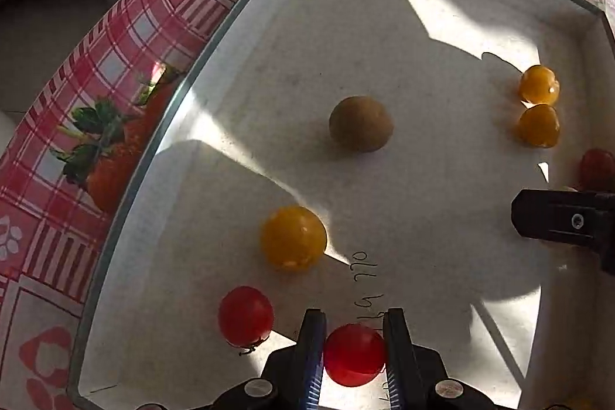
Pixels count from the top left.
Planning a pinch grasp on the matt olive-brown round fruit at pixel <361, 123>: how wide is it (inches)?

Best guess: 1.0 inches.

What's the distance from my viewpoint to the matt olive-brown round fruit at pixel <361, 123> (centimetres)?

Roughly 13.5 centimetres from the viewpoint.

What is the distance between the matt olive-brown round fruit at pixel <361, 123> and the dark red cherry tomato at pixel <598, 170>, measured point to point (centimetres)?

About 12.4 centimetres.

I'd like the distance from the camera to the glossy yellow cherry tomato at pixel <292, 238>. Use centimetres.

The glossy yellow cherry tomato at pixel <292, 238> sits about 12.0 centimetres away.

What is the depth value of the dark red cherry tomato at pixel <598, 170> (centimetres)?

It's 15.3 centimetres away.

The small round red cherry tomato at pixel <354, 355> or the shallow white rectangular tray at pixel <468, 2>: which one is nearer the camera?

That's the small round red cherry tomato.

